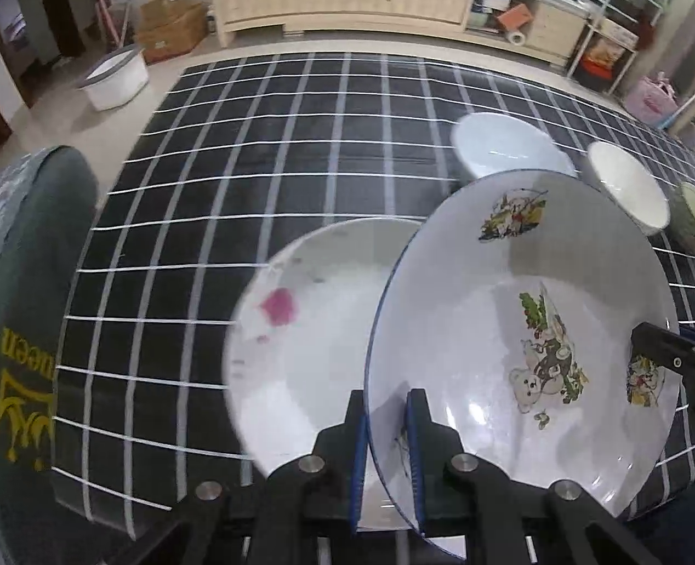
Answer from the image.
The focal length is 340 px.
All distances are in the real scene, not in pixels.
As the crow flies, the point at x=585, y=329 to the point at x=367, y=532 is 17.9 cm.
Of the point at x=340, y=394 and the point at x=592, y=431, the one sitting further away is the point at x=340, y=394.
Seen from the camera, of the point at x=336, y=469 and the point at x=367, y=532 the further one is the point at x=367, y=532.
The 3D distance between the point at x=592, y=431 and the point at x=336, y=469 comes to 14.2 cm.
The point at x=654, y=158 sits 34.9 cm from the camera.
Going straight from the point at x=482, y=466 to the point at x=340, y=394 covers 14.2 cm.
The camera sees the point at x=585, y=329 at a depth of 14.5 cm.
